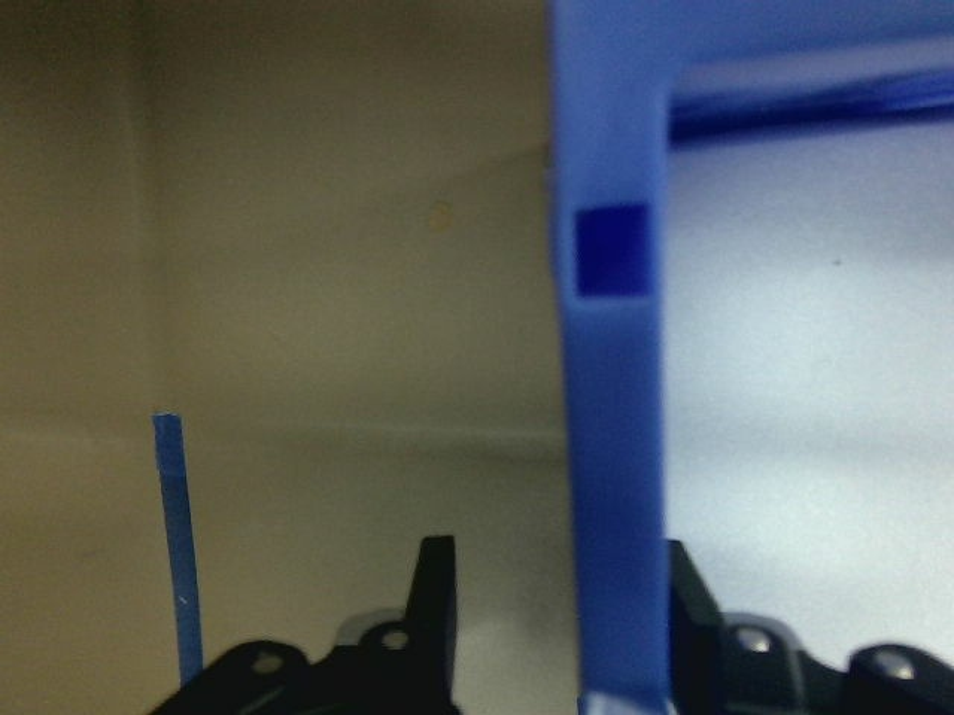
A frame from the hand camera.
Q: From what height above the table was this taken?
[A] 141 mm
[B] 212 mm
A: B
